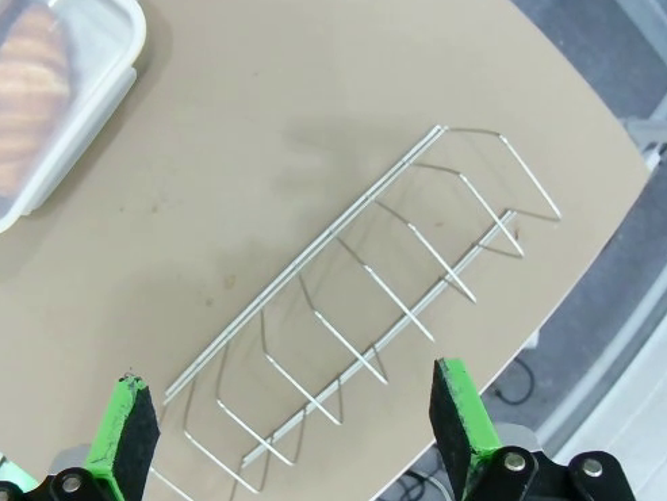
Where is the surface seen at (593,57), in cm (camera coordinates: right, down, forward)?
(77.1, -57.3, 124.1)

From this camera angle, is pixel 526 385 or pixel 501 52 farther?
pixel 526 385

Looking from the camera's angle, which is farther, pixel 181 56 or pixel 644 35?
pixel 644 35

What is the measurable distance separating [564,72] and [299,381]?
1.095 feet

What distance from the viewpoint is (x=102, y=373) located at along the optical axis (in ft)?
1.203

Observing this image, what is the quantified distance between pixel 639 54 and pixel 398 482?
155.7cm

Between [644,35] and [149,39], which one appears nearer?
[149,39]

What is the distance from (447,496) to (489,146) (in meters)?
1.443

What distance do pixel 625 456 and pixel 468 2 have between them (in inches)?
52.37

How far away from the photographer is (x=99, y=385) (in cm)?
36.8

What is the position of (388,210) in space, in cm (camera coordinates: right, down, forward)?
(4.1, -3.0, 36.5)

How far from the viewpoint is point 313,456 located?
395 mm

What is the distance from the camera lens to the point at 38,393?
1.195ft

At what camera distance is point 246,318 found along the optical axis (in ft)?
1.207

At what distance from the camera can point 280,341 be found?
14.74 inches

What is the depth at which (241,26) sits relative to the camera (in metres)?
0.331

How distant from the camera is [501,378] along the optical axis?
139.3 centimetres
